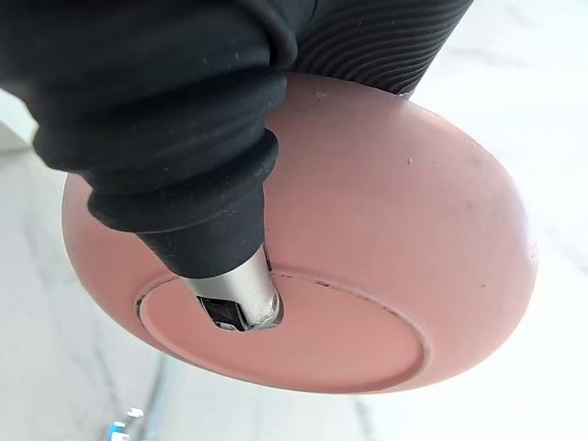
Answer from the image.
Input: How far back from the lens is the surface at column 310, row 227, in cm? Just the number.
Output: 8.4
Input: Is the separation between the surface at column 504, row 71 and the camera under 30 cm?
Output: Nope.
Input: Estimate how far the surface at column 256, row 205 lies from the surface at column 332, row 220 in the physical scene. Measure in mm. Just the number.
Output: 26
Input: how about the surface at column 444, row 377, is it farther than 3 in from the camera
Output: Yep.
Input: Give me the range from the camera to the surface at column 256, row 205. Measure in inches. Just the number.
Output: 2.7
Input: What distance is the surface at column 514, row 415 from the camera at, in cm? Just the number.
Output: 36.2
